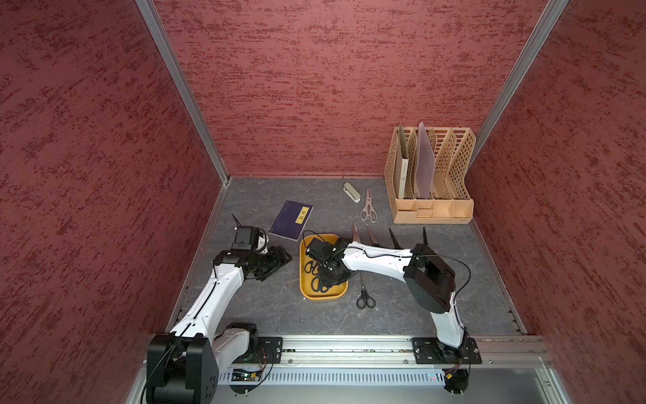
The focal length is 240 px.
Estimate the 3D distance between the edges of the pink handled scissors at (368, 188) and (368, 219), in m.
0.164
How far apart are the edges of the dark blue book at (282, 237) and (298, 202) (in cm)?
18.2
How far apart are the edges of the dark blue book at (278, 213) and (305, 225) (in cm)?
13.2
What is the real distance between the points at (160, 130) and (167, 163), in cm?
10.8
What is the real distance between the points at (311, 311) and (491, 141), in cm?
99.2
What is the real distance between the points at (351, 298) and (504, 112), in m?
0.922
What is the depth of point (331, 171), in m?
1.254
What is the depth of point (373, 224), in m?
1.060
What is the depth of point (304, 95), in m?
0.935
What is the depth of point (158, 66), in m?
0.793
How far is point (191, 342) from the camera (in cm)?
40.3
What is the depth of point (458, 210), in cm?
107.9
